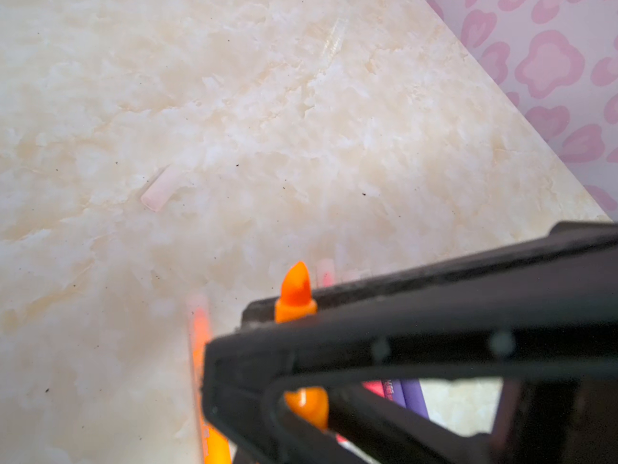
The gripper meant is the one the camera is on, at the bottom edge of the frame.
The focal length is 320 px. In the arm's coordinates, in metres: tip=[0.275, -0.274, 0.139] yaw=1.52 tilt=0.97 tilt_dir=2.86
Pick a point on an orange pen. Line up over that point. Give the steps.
Orange pen: pixel (216, 455)
Going straight down, the gripper lands at: (220, 442)
Gap right in the picture ≈ -0.002 m
Gap up in the picture ≈ -0.006 m
Picture right, in the arm's axes = (cos(yaw), sin(yaw)) = (cos(1.52), sin(1.52)) = (0.051, 0.999)
Picture up, in the arm's axes = (-sin(yaw), cos(yaw)) = (-0.999, 0.051)
Move = gap right * picture right + gap up * picture up = -0.002 * (0.051, 0.999) + (-0.006) * (-0.999, 0.051) = (0.006, -0.002) m
Target = tip + move = (0.275, -0.274) + (0.006, -0.002) = (0.281, -0.276) m
Distance to move = sqrt(0.006^2 + (-0.002)^2) = 0.006 m
Lined up before the move (within 0.02 m)? 0.006 < 0.02, so yes
